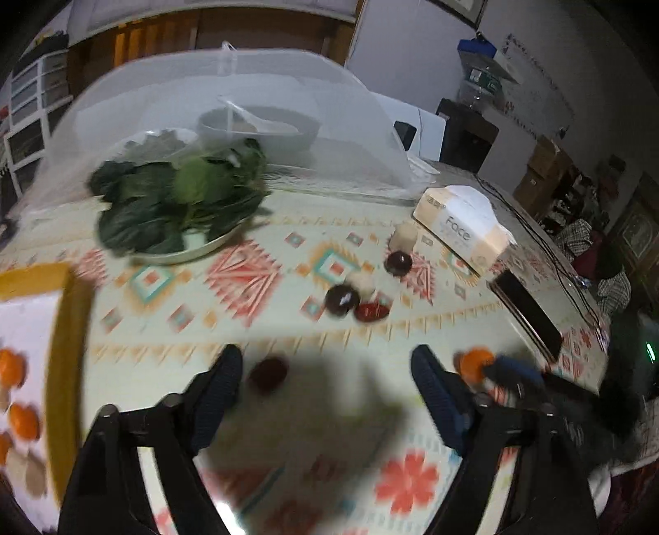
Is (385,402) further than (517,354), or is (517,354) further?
(517,354)

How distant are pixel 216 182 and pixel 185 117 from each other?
0.26 meters

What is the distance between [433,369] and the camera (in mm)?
91

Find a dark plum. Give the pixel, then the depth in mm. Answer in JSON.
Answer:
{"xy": [268, 372], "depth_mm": 156}

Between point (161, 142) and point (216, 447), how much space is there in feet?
1.52

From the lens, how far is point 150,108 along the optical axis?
0.27 m

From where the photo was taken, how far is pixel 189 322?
18.0cm

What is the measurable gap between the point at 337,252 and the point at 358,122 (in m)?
0.21

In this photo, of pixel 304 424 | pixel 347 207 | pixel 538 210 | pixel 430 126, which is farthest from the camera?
pixel 538 210

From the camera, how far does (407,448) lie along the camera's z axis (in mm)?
152

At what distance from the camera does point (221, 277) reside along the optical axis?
0.708 ft

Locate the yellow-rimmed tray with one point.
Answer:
(62,350)

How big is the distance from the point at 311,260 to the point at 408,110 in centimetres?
82.6

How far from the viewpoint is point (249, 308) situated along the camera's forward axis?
20.3 centimetres

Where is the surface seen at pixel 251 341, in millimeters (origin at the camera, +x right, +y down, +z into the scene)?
(-59, 48, 185)

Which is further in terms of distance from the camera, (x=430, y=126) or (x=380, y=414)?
(x=430, y=126)

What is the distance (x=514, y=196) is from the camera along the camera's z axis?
2011 millimetres

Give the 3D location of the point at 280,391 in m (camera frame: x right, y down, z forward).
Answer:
(-0.033, 0.079, 0.164)

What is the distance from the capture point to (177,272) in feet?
0.68
